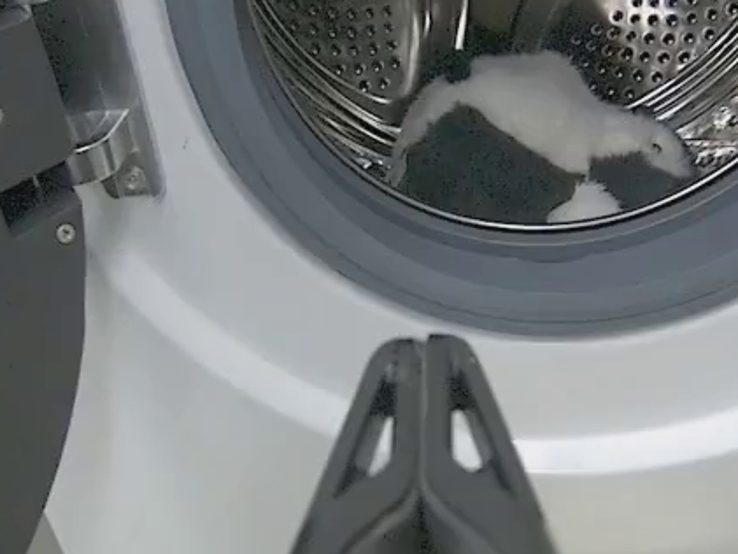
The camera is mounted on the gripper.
If I'm looking through this camera, how far away is pixel <277, 512>? Answer in a sentence. -> The estimated depth of pixel <277, 512> from the camera is 496 mm.
How far is pixel <319, 174> from where the picture was taken? Answer in a sentence. -> The z-distance from the camera to pixel <319, 174> is 419 mm.
quick q: pixel <76, 72> farther from cam than pixel <383, 186>? -> no
Seen from the camera, which is farther off, pixel <302, 407> or pixel <42, 297>? Answer in a sentence. -> Checking pixel <302, 407> against pixel <42, 297>, the farther from the camera turns out to be pixel <302, 407>.
Depth reading at pixel <218, 293>? Answer in a sentence. -> The camera sees pixel <218, 293> at a depth of 438 mm.
Compute the norm of the vector from pixel <302, 407> to pixel <218, 293>. Answer in a sentence. -> Pixel <302, 407> and pixel <218, 293> are 76 mm apart.
How far from pixel <319, 174> is pixel <76, 72>? Answer in a sentence. -> The segment joining pixel <76, 72> and pixel <319, 174> has a length of 117 mm.
So how far is pixel <383, 186> from pixel <42, 297>? Answer in a sentence. -> The actual distance between pixel <383, 186> and pixel <42, 297> is close to 206 mm.
